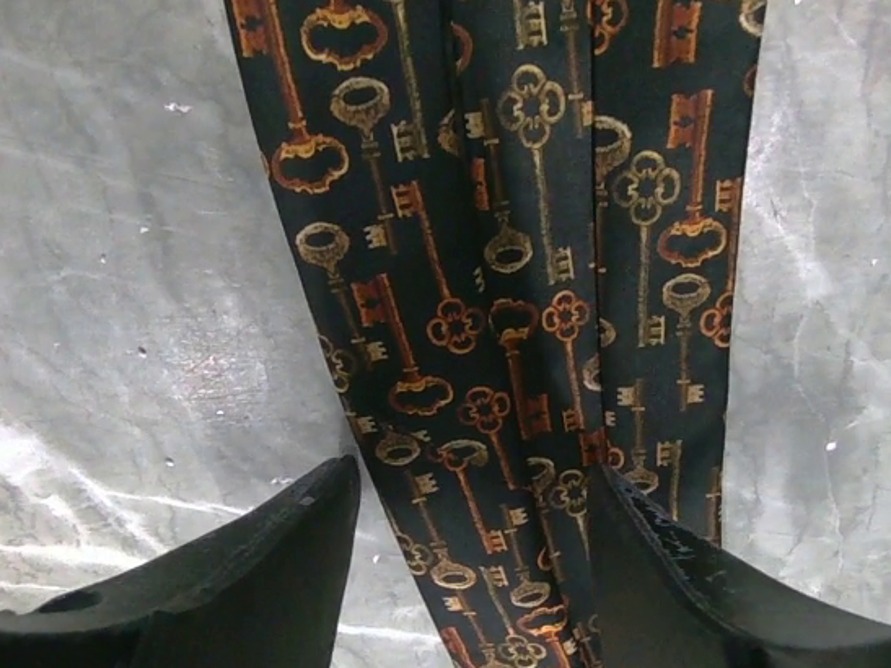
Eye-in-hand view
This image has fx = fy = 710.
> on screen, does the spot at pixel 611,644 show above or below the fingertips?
Below
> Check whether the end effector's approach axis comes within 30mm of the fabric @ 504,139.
No
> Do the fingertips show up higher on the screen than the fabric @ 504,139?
No
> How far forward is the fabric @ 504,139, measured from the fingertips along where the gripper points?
2.6cm
